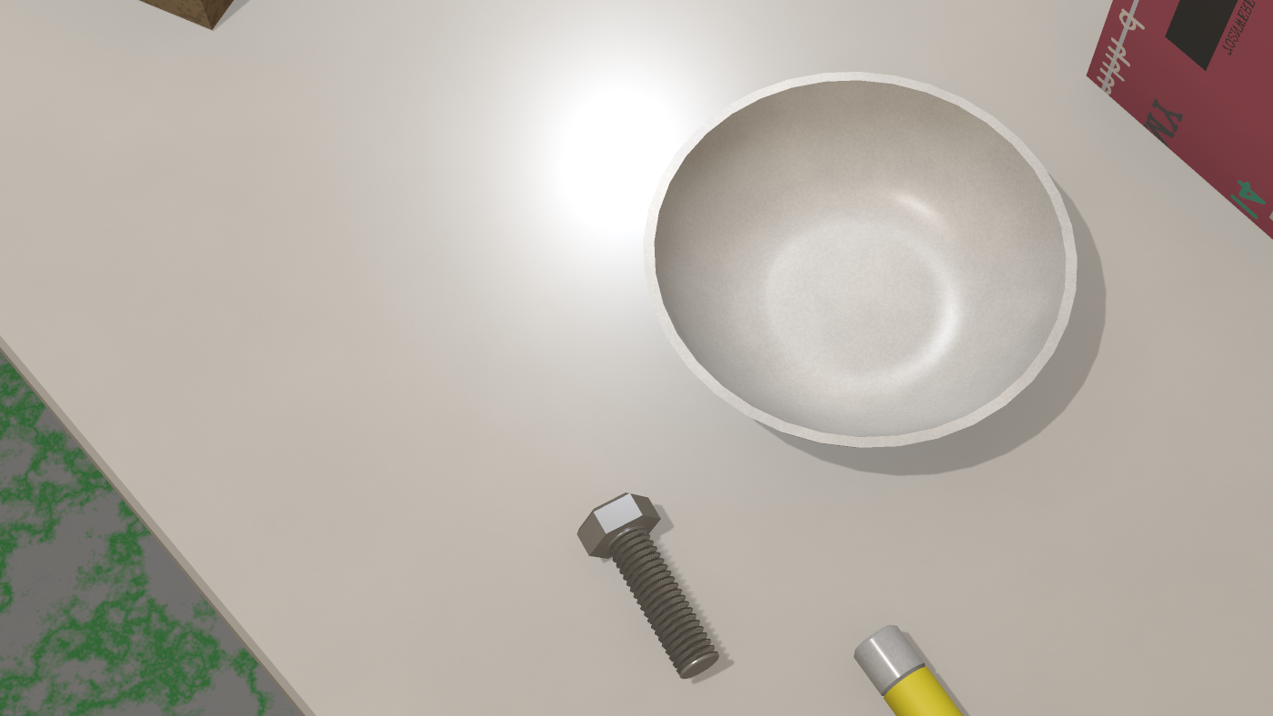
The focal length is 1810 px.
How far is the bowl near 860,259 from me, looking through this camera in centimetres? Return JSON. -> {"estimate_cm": 51.9}
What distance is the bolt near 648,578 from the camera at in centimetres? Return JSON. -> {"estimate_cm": 46.6}
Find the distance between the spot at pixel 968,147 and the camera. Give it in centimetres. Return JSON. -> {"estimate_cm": 51.4}
